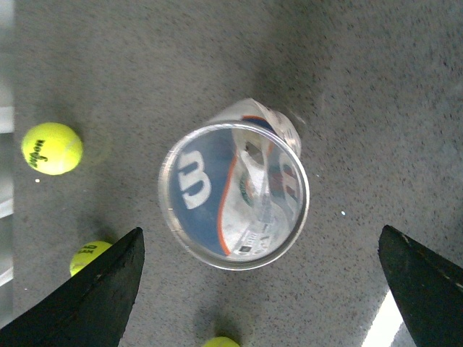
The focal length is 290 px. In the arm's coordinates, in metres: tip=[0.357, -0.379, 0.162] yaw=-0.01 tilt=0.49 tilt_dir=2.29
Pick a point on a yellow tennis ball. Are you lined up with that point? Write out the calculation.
Yellow tennis ball: at (52, 146)
Going straight down, the gripper lands at: (308, 164)
Error right in the picture ≈ -0.319 m
Error up in the picture ≈ 0.010 m
Picture right, in the arm's axes = (cos(yaw), sin(yaw)) = (cos(-0.01), sin(-0.01)) = (1.000, -0.010)
Picture up, in the arm's axes = (-sin(yaw), cos(yaw)) = (0.010, 1.000)
Move = error right × picture right + error up × picture up = -0.319 × (1.000, -0.010) + 0.010 × (0.010, 1.000) = (-0.319, 0.013) m
Target = tip + move = (0.357, -0.379) + (-0.319, 0.013) = (0.038, -0.366) m
Distance to move = √((-0.319)² + 0.013²) = 0.319 m
Lined up (within 0.02 m)? 0.319 ≥ 0.02, so no
